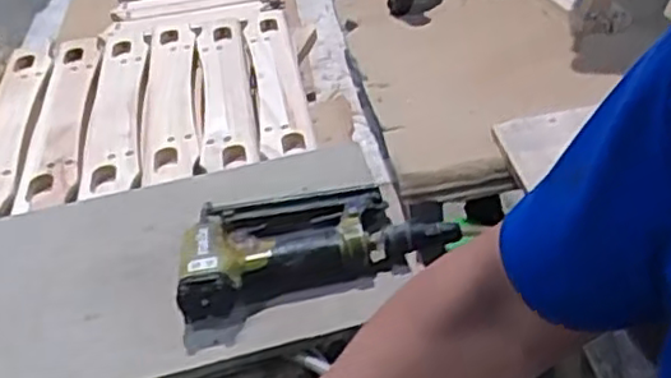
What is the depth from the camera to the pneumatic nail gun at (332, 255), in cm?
77.4
